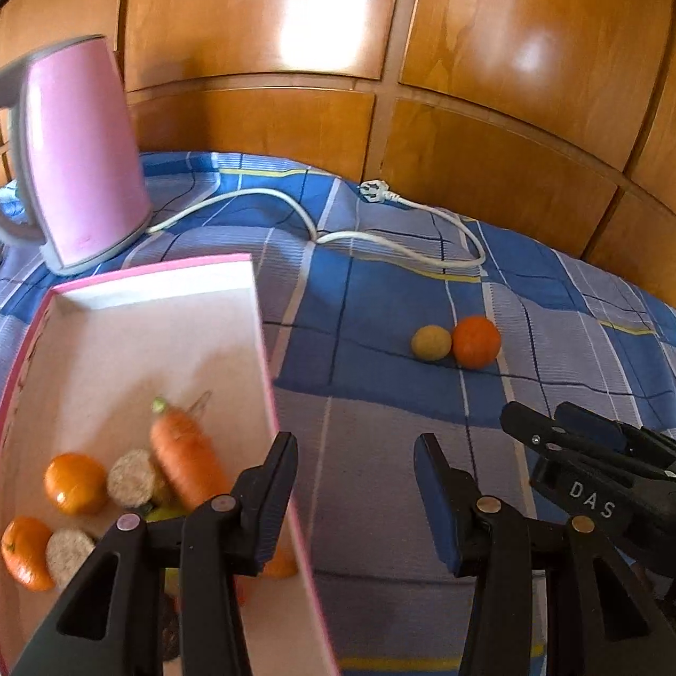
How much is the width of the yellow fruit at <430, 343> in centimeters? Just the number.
3
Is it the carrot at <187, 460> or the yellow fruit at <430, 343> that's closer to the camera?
carrot
